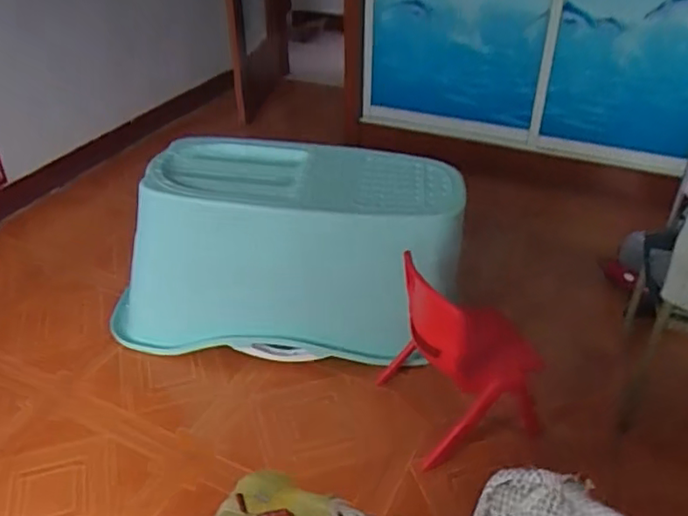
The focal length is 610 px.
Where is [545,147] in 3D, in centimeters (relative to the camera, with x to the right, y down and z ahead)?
(80.7, -44.3, 251.2)

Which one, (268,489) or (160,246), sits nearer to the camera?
(268,489)

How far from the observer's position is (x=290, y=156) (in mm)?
1795

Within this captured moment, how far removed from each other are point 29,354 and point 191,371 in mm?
569

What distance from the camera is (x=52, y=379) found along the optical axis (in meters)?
1.802

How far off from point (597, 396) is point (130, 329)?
4.411ft

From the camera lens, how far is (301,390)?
1768 millimetres

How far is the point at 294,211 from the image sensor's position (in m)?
1.617

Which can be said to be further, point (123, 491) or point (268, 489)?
point (123, 491)

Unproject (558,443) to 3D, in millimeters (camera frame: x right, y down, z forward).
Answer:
(549, 478, 1613)

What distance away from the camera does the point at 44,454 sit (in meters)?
1.620

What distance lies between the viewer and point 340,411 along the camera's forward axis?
170.5 centimetres

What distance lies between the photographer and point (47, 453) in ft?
5.301

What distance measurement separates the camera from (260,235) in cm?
167.3

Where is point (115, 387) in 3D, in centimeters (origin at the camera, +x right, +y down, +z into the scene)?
(-68.5, 38.7, 180.5)

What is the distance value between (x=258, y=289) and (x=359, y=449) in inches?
20.69

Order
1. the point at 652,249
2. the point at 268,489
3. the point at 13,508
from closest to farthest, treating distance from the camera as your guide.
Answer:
the point at 268,489 < the point at 13,508 < the point at 652,249

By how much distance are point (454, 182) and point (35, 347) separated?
1.436 m

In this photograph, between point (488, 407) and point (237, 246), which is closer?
point (488, 407)

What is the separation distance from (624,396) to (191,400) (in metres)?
1.155

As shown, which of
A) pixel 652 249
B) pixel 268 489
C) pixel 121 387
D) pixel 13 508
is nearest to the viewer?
pixel 268 489

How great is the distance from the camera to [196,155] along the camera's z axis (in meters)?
1.882

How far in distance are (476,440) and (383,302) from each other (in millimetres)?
437
